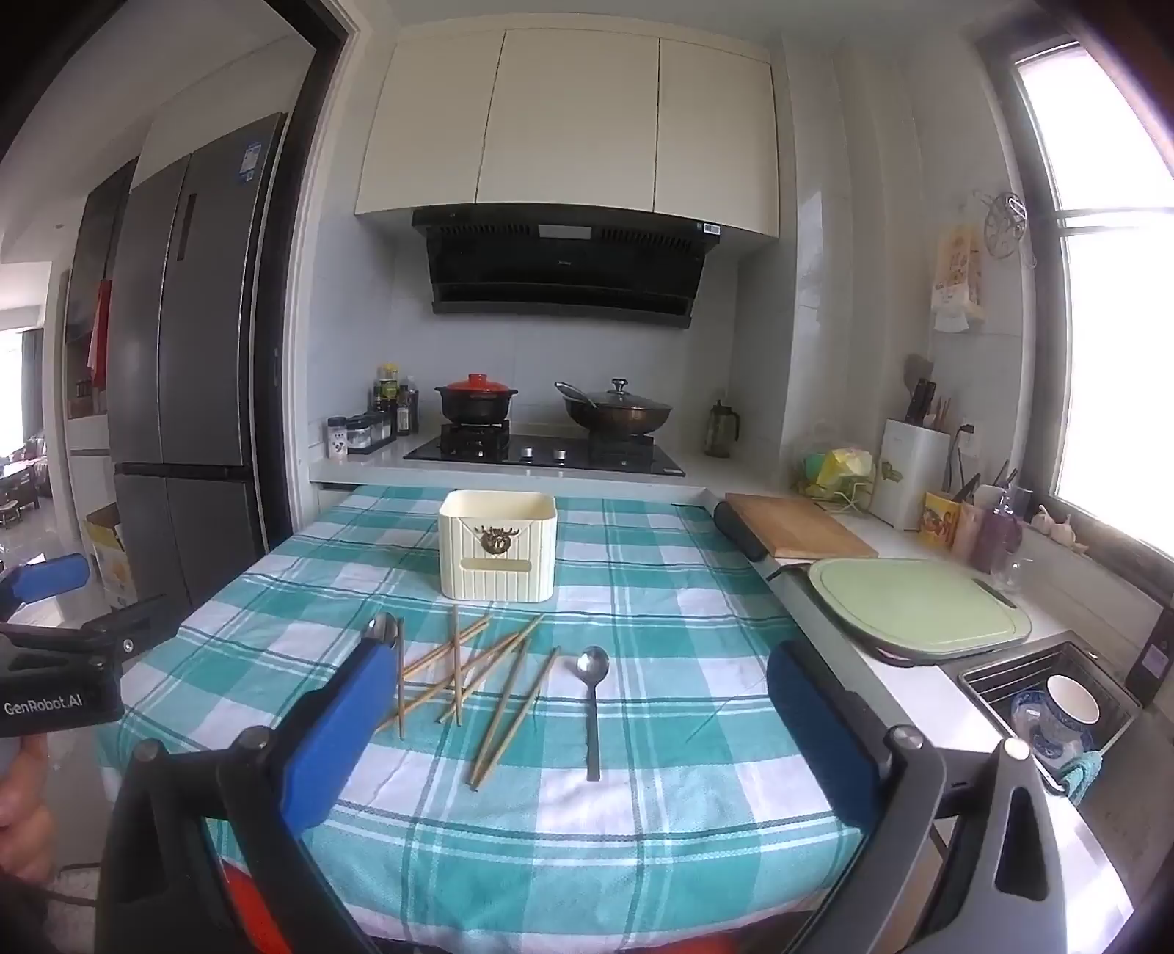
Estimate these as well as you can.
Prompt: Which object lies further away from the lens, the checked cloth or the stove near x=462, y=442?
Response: stove

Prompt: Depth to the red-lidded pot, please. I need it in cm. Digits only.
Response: 125

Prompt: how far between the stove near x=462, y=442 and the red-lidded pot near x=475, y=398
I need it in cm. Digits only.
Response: 13

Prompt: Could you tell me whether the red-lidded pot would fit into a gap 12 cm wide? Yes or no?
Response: No.

